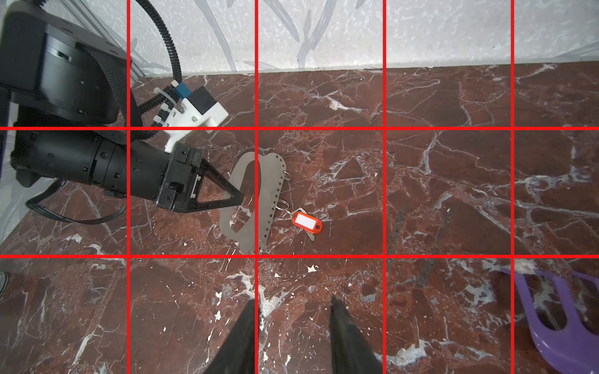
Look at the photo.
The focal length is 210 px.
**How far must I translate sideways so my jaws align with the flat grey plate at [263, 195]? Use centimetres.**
Roughly 4.5 cm left.

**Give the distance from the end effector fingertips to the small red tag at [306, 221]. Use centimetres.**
It's 22.3 cm.

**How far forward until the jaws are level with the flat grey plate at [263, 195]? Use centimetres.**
Still 25.8 cm.

